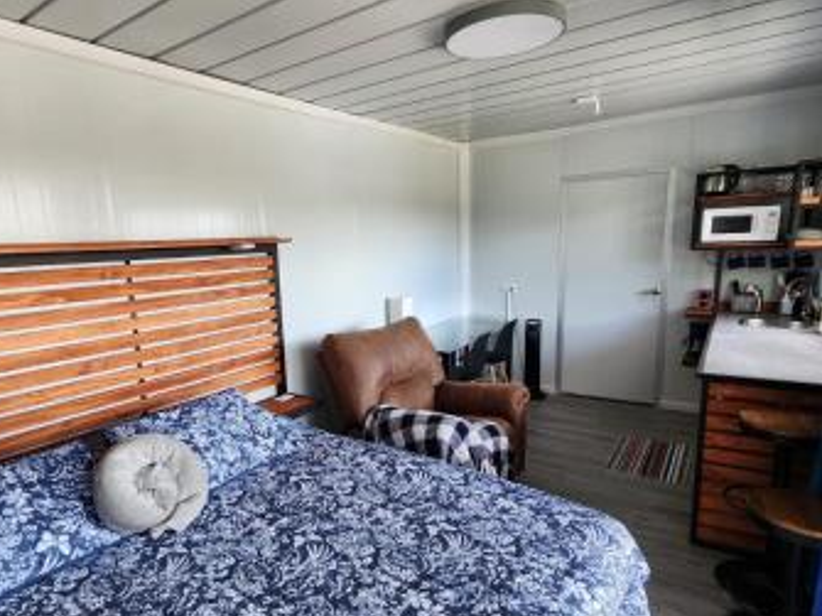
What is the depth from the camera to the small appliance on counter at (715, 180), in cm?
355.3
